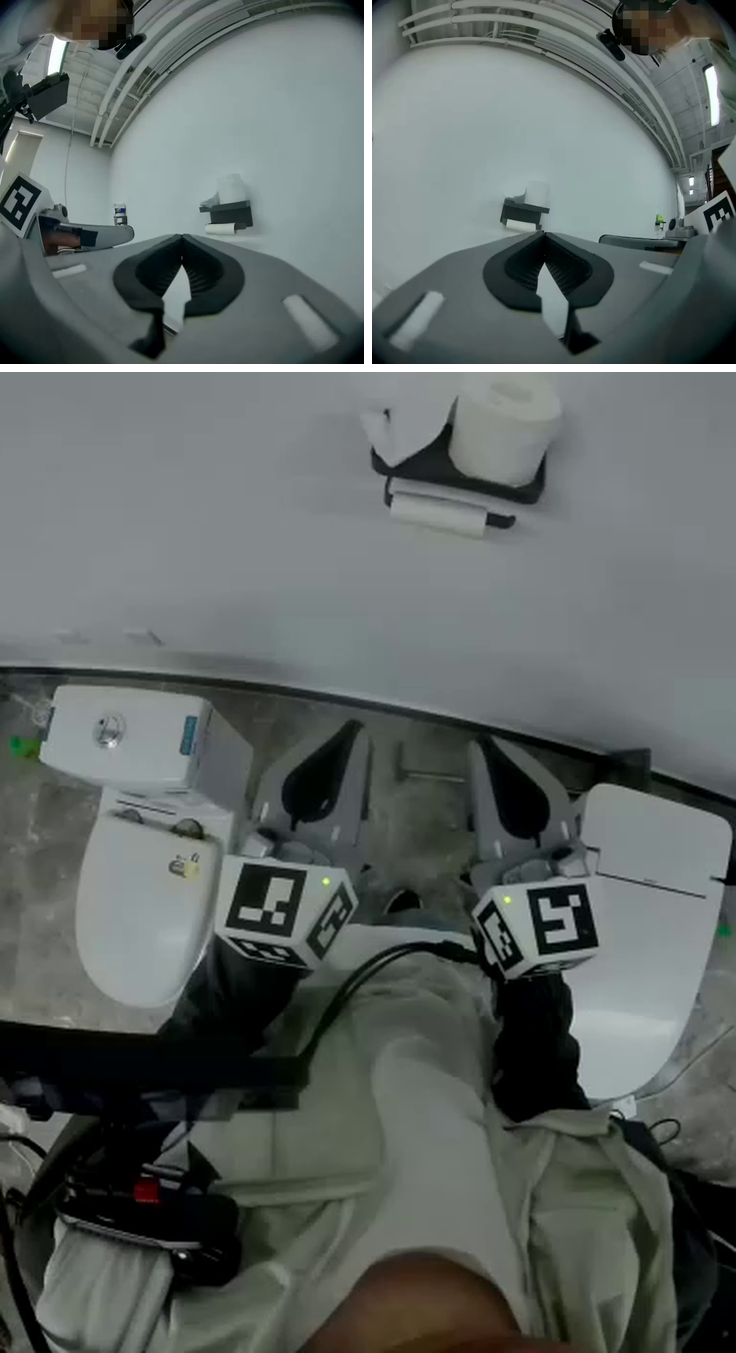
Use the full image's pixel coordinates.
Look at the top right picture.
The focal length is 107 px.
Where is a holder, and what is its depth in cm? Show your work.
Pixel: (523, 212)
Edges: (503, 210), (539, 220)
Size in pixels = sqrt((539 - 503)^2 + (220 - 210)^2) = 37 px
Actual size ≈ 16.7 cm
Distance from the camera = focal length * actual size / size in pixels = 107 * 16.7 / 37 = 48.3 cm
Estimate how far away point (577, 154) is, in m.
0.623
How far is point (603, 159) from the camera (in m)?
0.698
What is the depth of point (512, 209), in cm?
44.0
